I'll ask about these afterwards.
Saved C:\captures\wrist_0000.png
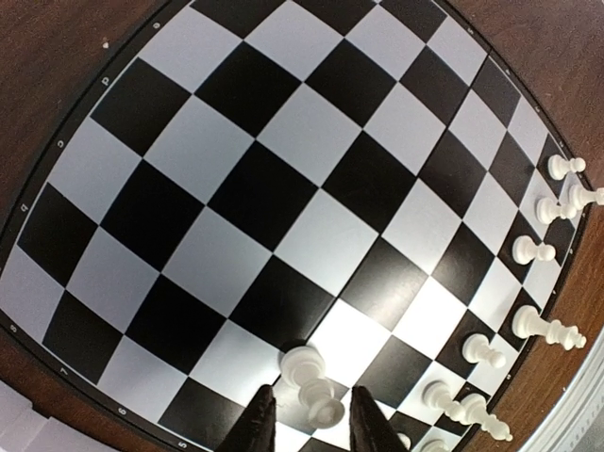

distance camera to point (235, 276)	11.9 cm.
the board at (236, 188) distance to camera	11.7 cm.
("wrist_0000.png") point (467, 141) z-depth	14.0 cm.
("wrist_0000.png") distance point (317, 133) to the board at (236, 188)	3.9 cm.
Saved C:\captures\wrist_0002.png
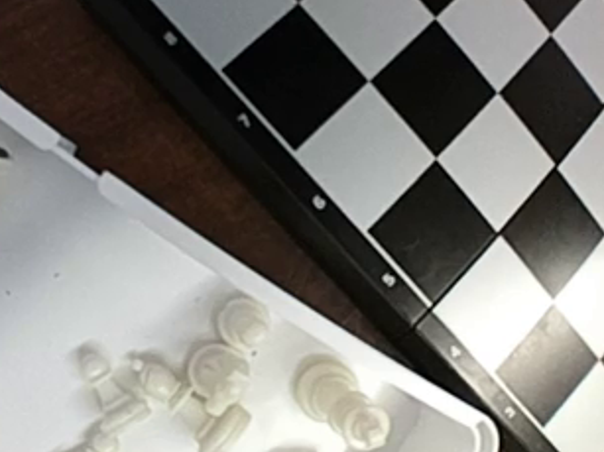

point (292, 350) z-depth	20.3 cm.
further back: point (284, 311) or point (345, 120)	Point (345, 120).
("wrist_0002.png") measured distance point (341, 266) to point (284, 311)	3.6 cm.
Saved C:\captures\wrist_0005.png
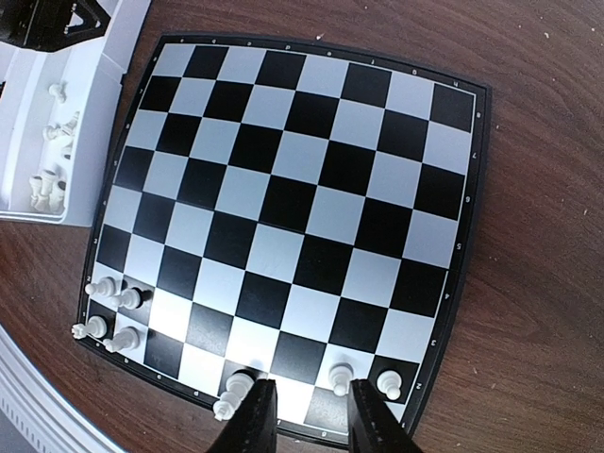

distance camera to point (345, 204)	20.1 cm.
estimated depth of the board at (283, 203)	20.5 cm.
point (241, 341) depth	20.0 cm.
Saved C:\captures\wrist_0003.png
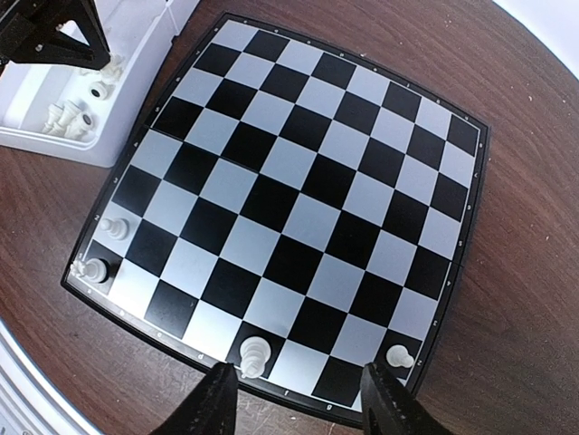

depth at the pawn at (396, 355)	18.8 cm.
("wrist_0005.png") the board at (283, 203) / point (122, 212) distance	12.7 cm.
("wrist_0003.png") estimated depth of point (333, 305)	19.9 cm.
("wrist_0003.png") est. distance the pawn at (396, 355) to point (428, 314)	3.9 cm.
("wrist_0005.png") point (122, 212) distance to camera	21.8 cm.
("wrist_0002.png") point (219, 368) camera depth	19.0 cm.
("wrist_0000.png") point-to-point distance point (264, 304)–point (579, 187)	20.8 cm.
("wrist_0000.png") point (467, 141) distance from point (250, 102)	10.4 cm.
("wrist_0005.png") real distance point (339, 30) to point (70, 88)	27.8 cm.
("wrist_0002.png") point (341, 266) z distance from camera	19.5 cm.
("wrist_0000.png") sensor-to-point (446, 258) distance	14.0 cm.
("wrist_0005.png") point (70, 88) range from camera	25.3 cm.
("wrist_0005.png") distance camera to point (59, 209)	23.9 cm.
